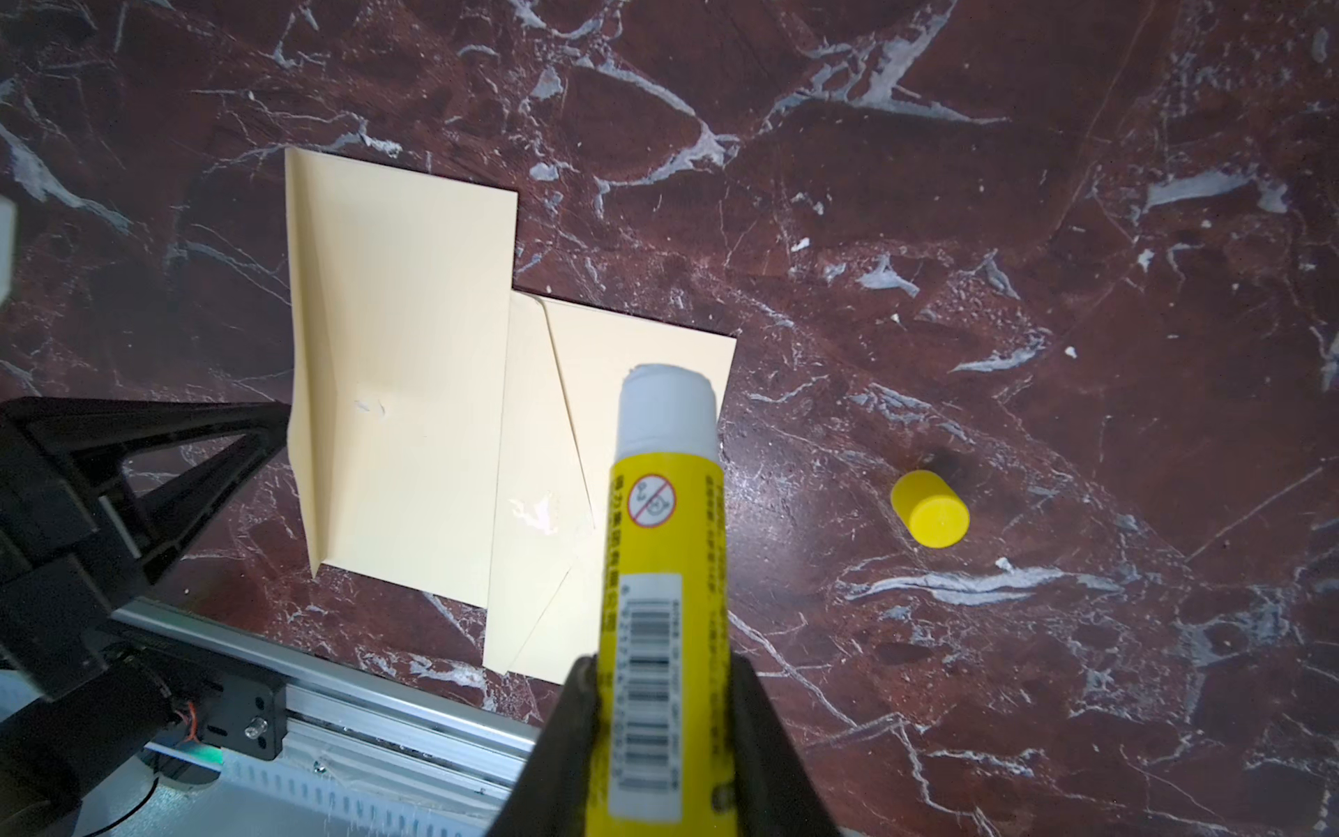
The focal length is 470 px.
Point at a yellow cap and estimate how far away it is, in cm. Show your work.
Pixel: (929, 507)
Edge pixels: (907, 528), (952, 490)
Span in the image = sqrt((952 - 907)**2 + (528 - 490)**2) = 59 px
Physical span ~ 2.5 cm
Distance = focal length * physical span / span in the image = 470 * 2.5 / 59 = 19.9 cm
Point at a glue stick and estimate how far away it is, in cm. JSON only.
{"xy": [667, 542], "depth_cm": 8.6}
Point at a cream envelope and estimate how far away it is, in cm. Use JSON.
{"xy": [413, 347], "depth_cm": 24.3}
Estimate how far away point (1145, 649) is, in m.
0.240
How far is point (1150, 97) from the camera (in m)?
0.176
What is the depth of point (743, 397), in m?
0.229
